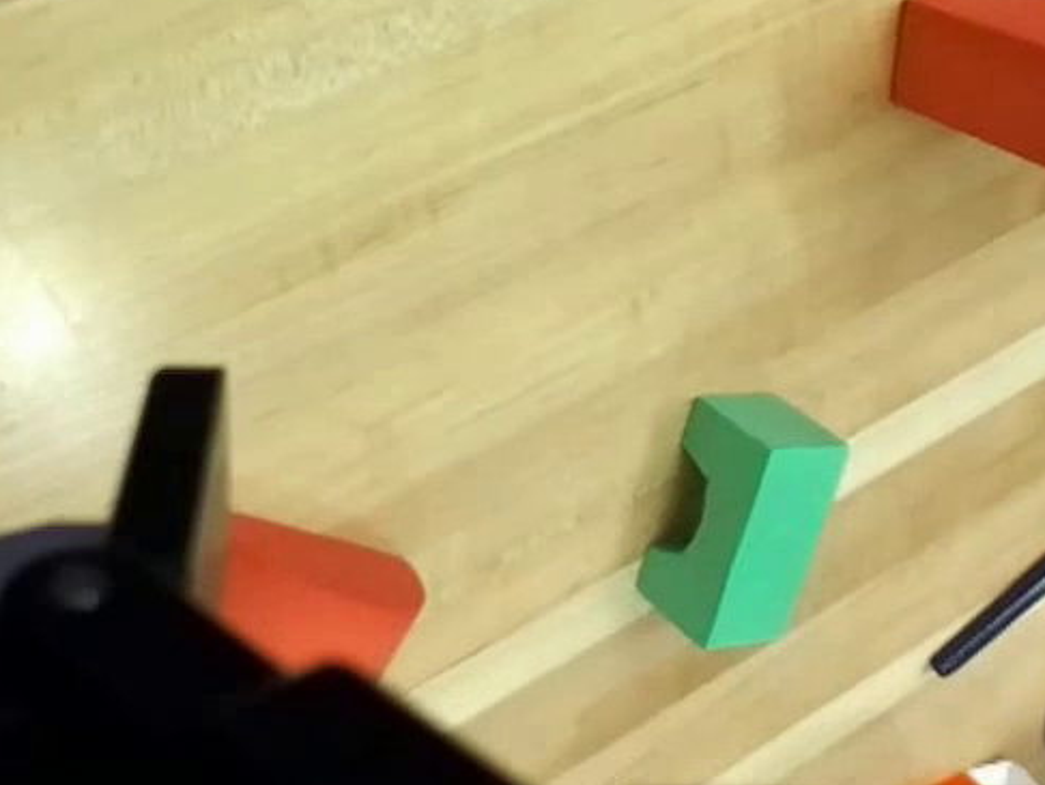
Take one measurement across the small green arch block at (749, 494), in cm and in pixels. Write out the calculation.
Physical span: about 8.4 cm
Edge pixels: (702, 645), (779, 399)
Apparent span = sqrt((779 - 702)^2 + (645 - 399)^2) = 258 px
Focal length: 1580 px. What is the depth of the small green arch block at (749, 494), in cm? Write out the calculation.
Distance from the camera = focal length * physical span / apparent span = 1580 * 8.4 / 258 = 51.4 cm
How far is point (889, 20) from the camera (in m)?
0.490
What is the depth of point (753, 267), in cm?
50.5
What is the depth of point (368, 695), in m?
0.094
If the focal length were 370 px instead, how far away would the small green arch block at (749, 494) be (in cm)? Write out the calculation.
Distance from the camera = focal length * physical span / apparent span = 370 * 8.4 / 258 = 12.0 cm
